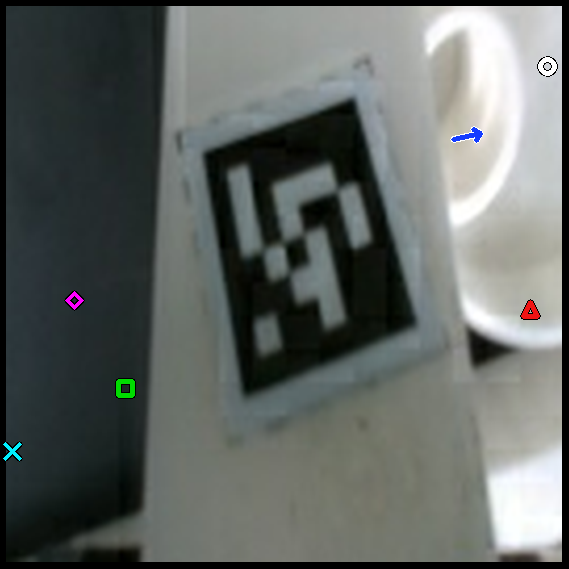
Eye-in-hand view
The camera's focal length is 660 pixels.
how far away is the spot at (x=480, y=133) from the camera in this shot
6.8 inches
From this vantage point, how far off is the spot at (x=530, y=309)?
7.3 inches
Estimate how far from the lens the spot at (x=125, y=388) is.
7.7 inches
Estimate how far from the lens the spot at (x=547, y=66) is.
7.3 inches
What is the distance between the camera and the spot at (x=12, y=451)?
7.6 inches
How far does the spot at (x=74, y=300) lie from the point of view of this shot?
7.3 inches
